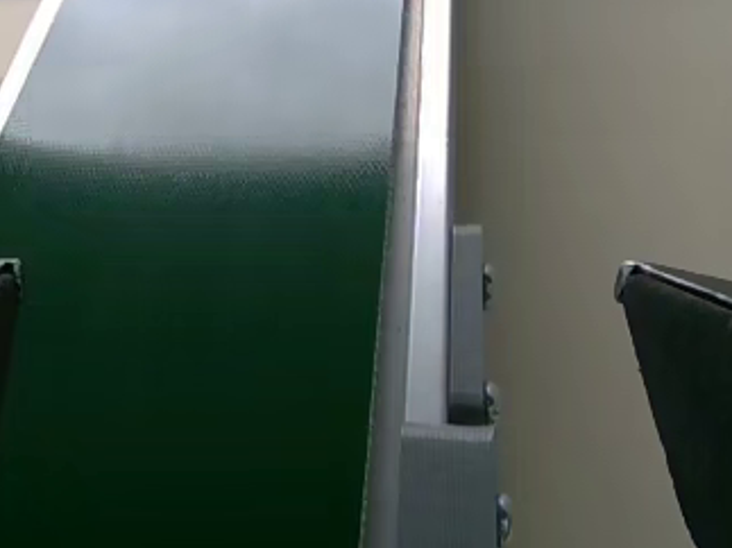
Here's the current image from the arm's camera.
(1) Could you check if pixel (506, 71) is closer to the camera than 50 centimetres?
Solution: Yes
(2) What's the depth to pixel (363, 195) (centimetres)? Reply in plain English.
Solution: Pixel (363, 195) has a depth from the camera of 15.0 centimetres.
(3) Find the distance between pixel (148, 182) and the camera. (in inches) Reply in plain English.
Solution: The camera sees pixel (148, 182) at a depth of 6.2 inches.
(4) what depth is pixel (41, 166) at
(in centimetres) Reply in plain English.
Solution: From the lens, pixel (41, 166) is about 16.1 centimetres away.
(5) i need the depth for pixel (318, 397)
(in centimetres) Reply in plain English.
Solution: Along the camera's viewing axis, pixel (318, 397) is 12.8 centimetres out.
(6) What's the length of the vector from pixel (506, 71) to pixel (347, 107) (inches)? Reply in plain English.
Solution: Measured in 3D, the distance from pixel (506, 71) to pixel (347, 107) is 4.9 inches.
